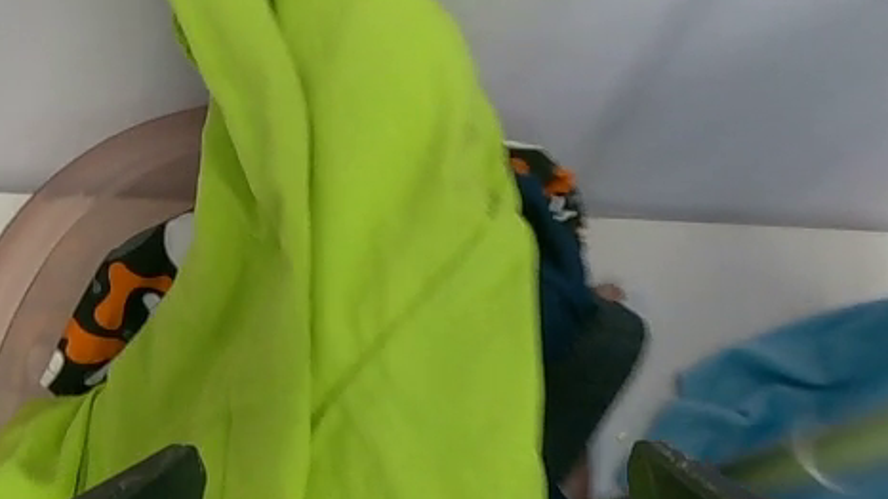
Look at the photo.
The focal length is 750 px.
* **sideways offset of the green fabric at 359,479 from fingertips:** left 0.8 in
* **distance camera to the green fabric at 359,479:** 11.7 in
